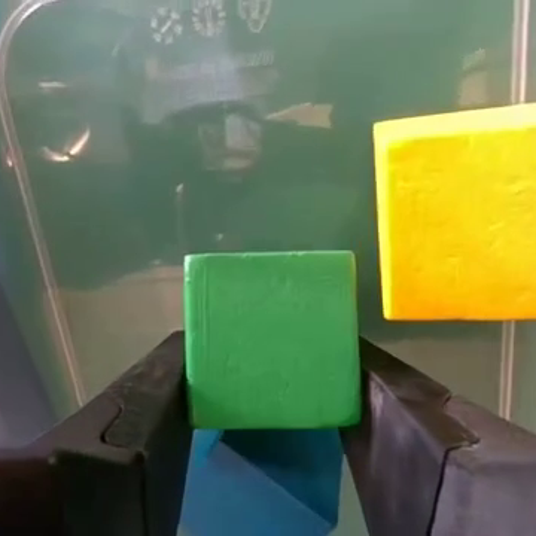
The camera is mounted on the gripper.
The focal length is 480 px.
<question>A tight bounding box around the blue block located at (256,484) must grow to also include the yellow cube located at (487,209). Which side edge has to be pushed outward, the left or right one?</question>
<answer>right</answer>
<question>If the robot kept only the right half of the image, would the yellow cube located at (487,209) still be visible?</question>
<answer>yes</answer>
